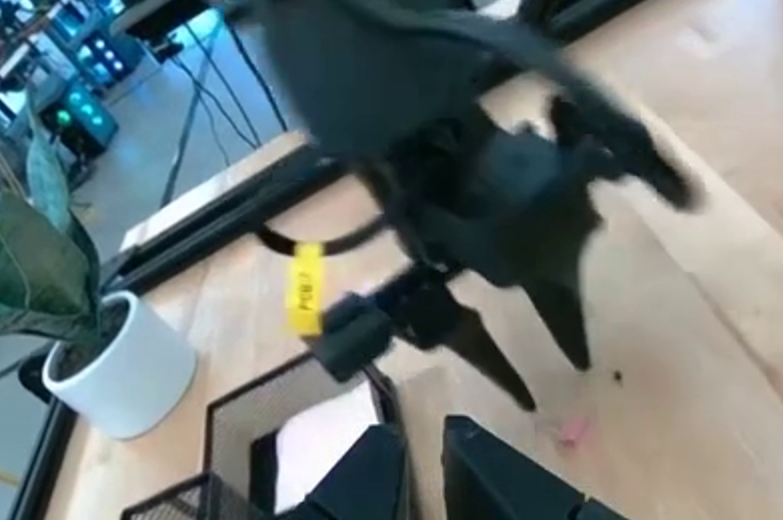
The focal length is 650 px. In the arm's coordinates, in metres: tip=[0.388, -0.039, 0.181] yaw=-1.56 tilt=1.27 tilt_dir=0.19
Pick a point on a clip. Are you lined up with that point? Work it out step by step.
Clip: pixel (569, 433)
Where the gripper would land, going straight down: below the image
Error right in the image ≈ 0.002 m
Error up in the image ≈ 0.137 m
Image right, in the arm's axes = (cos(yaw), sin(yaw)) = (cos(-1.56), sin(-1.56)) = (0.011, -1.000)
Image up, in the arm's axes = (-sin(yaw), cos(yaw)) = (1.000, 0.011)
Move = error right * image right + error up * image up = 0.002 * (0.011, -1.000) + 0.137 * (1.000, 0.011) = (0.137, 0.000) m
New position = tip + move = (0.388, -0.039) + (0.137, 0.000) = (0.525, -0.039) m
Distance to move = sqrt(0.137^2 + 0.000^2) = 0.137 m
Lined up (within 0.02 m)? 0.137 >= 0.02, so no
